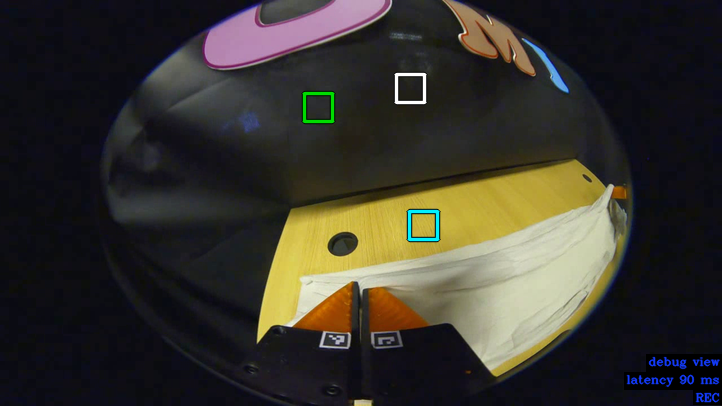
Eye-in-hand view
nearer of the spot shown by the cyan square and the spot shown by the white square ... The spot shown by the white square.
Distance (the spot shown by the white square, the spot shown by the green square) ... 13.7 cm.
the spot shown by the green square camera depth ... 21.5 cm.
